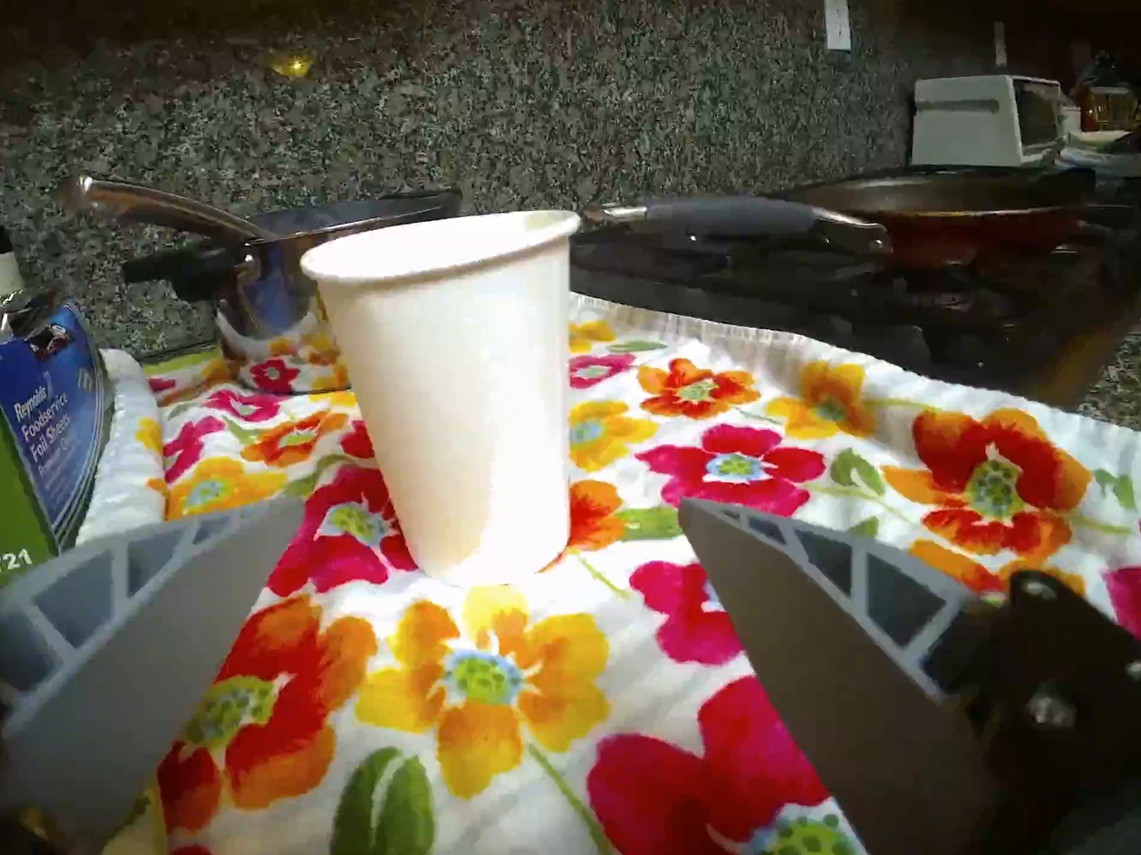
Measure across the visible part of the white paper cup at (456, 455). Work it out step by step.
True size ~ 12.7 cm
Endpoints: (438, 220), (466, 584)
Size in the image = sqrt((466 - 438)**2 + (584 - 220)**2) = 365 px
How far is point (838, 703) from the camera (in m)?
0.065
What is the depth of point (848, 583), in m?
0.072
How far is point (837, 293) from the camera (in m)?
0.347
